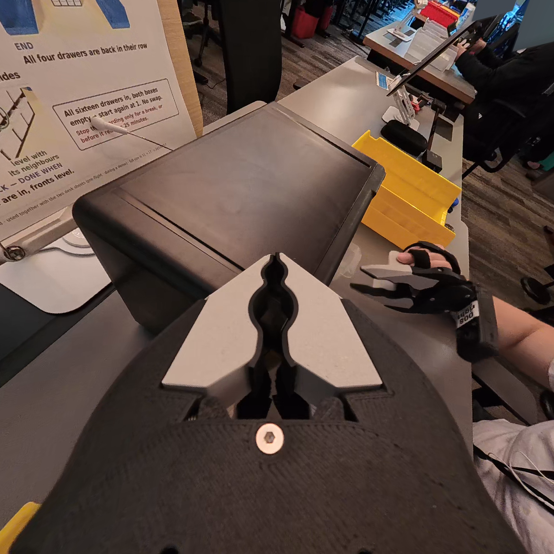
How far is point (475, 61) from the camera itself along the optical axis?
57.78 inches

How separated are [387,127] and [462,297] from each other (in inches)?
34.52

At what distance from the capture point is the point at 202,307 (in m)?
0.092

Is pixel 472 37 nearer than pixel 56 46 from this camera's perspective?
No

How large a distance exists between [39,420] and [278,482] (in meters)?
0.330

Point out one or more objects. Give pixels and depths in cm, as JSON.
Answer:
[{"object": "yellow bin", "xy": [411, 192], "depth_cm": 63.3}, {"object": "grey table", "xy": [344, 90], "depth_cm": 107.7}, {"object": "black cabinet", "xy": [240, 179], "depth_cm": 18.9}, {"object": "poster", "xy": [75, 99], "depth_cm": 19.7}]

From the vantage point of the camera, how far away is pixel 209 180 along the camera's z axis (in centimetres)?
17.8

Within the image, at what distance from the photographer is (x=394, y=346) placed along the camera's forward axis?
0.075 metres

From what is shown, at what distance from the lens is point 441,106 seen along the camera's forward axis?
1308 mm

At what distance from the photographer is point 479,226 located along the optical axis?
2.210 m

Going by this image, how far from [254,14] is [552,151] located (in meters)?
4.817

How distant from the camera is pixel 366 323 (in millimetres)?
84

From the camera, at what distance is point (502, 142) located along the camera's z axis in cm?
166.0

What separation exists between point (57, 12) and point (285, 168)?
200 millimetres

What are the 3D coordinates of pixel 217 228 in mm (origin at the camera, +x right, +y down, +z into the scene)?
(-40, -33, 158)

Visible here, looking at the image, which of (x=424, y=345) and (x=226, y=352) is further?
(x=424, y=345)

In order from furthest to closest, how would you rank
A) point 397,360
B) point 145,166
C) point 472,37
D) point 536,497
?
point 472,37, point 536,497, point 145,166, point 397,360

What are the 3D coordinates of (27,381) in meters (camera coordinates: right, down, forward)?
(-0.269, 0.113, 0.251)
